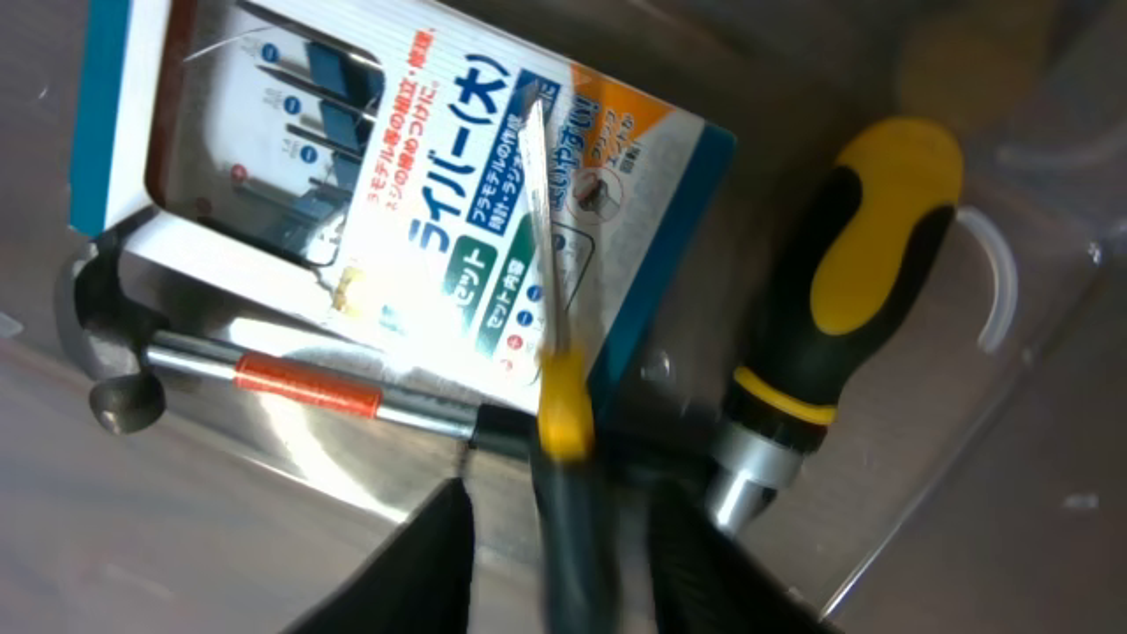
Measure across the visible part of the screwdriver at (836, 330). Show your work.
Actual size ≈ 2.7 cm
Endpoints: (767, 293), (875, 352)
Size in the image = sqrt((875 - 767)^2 + (352 - 293)^2) = 123 px
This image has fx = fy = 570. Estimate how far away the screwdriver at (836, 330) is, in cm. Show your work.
Depth = focal length * actual size / size in the image = 570 * 2.7 / 123 = 12.5 cm
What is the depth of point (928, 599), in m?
0.18
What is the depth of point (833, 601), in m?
0.18
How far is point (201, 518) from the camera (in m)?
0.18
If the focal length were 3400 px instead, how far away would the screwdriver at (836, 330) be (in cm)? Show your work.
Depth = focal length * actual size / size in the image = 3400 * 2.7 / 123 = 74.6 cm
